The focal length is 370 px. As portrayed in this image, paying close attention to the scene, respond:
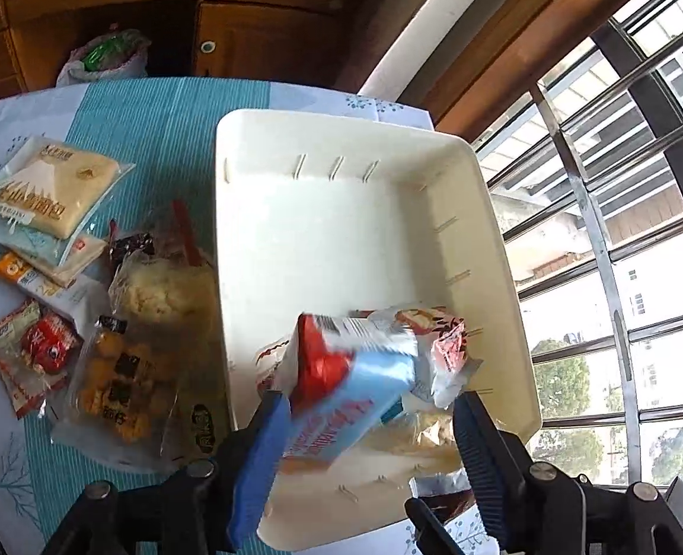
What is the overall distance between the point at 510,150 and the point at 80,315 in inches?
32.40

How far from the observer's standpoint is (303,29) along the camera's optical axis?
692 mm

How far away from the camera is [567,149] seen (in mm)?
478

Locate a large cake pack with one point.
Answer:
[44,191]

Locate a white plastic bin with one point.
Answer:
(358, 238)

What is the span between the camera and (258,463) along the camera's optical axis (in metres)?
0.085

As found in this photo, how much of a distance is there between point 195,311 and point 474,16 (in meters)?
0.647

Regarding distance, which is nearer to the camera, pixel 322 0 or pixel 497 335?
pixel 497 335

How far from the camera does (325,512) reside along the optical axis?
22.5cm

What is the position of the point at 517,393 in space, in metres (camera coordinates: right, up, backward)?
(0.155, -0.101, -0.285)

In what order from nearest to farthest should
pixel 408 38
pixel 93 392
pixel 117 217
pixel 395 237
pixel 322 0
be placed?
pixel 93 392, pixel 117 217, pixel 395 237, pixel 408 38, pixel 322 0

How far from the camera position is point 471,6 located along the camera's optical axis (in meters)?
0.474

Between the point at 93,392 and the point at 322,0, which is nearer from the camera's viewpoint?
the point at 93,392

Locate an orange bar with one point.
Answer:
(14,274)

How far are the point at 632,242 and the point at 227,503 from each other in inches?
21.15

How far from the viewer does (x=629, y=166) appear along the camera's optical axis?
1.244ft

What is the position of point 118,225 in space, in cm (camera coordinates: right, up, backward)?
(-20.0, 5.0, -28.3)

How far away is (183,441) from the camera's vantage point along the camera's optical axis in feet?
0.775

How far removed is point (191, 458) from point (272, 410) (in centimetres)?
18.7

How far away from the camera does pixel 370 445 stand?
0.963ft
